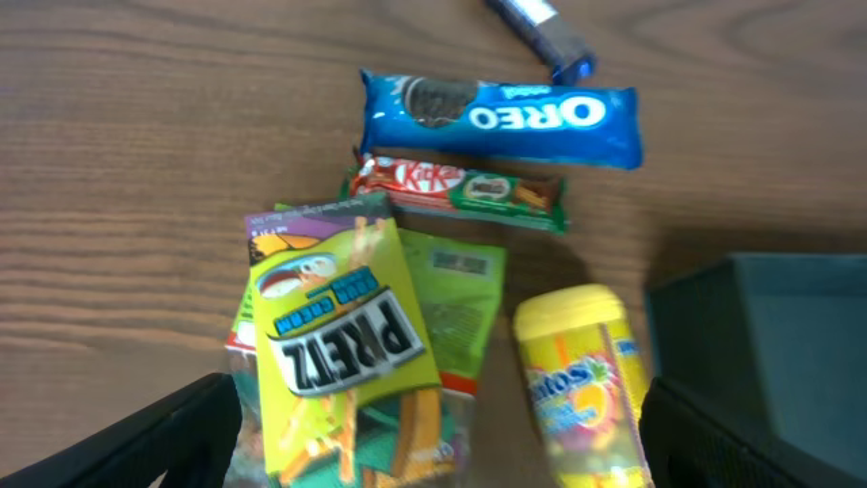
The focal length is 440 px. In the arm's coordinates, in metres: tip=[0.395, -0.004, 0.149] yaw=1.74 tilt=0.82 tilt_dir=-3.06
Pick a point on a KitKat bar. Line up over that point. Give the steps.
KitKat bar: pixel (431, 189)
Spot straight below the gripper: (410, 404)
Gap right in the image ≈ 0.010 m
Gap up in the image ≈ 0.121 m
Image right, in the arm's axes = (cos(yaw), sin(yaw)) = (cos(1.74), sin(1.74)) = (-0.168, 0.986)
Image up, in the arm's axes = (-sin(yaw), cos(yaw)) = (-0.986, -0.168)
Move = gap right × image right + gap up × image up = 0.010 × (-0.168, 0.986) + 0.121 × (-0.986, -0.168) = (-0.121, -0.010) m
New position = tip + move = (0.395, -0.004) + (-0.121, -0.010) = (0.274, -0.014) m
Length of the move = √((-0.121)² + (-0.010)²) = 0.121 m
Already lined up (within 0.02 m)? 0.121 ≥ 0.02, so no
